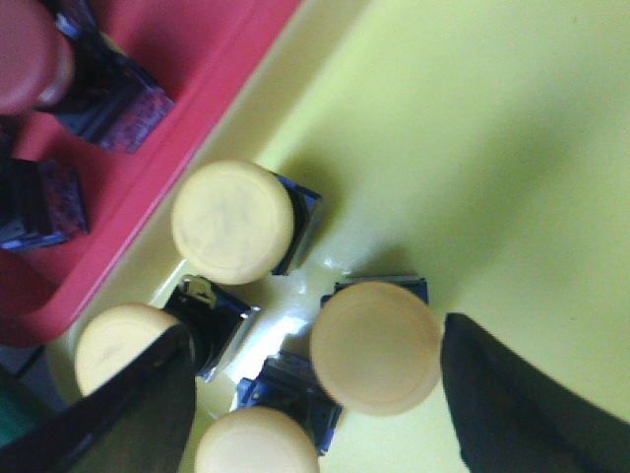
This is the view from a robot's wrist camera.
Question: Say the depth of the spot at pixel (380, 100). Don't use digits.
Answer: Twenty-one centimetres.

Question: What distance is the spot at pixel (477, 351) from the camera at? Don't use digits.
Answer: Ten centimetres.

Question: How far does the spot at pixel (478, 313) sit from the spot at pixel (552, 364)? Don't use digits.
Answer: Three centimetres.

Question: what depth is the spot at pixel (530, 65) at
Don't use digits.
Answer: Twenty centimetres.

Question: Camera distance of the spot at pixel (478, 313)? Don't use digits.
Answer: Twenty centimetres.

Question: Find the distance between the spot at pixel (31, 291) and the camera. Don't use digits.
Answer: Twenty-three centimetres.

